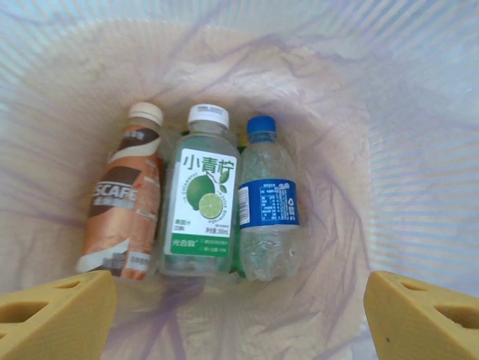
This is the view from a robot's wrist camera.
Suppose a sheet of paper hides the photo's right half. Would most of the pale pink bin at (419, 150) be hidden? Yes.
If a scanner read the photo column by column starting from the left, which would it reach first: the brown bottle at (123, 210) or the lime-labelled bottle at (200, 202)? The brown bottle.
